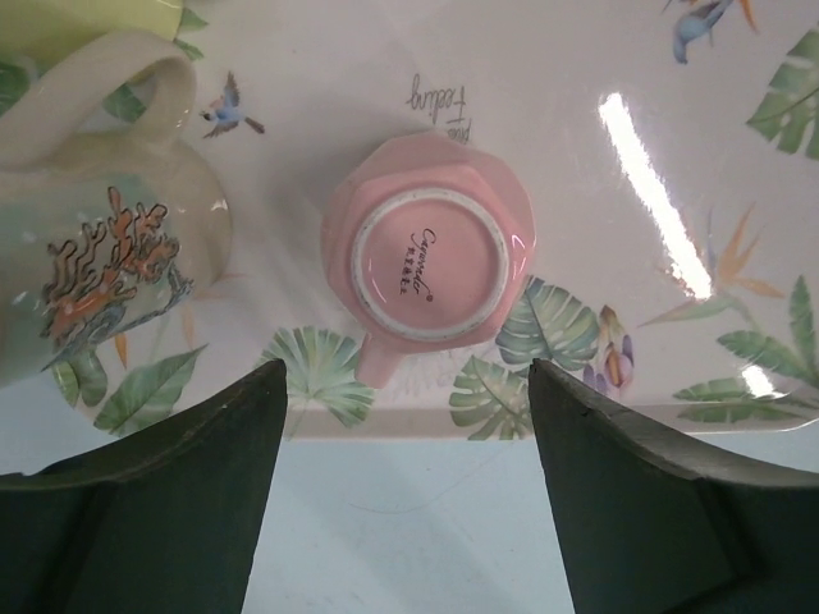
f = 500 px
**Question:** Putting the pink mug near <428, 229> into the spot the patterned cream mug near <115, 218> currently occupies means moving it which way in the image, right or left?
a: left
b: right
**Answer:** a

**Question:** Setting something down next to the pink mug near <428, 229> but not between the pink mug near <428, 229> and the patterned cream mug near <115, 218>, which side of the pink mug near <428, 229> should it go, right or left?
a: left
b: right
**Answer:** b

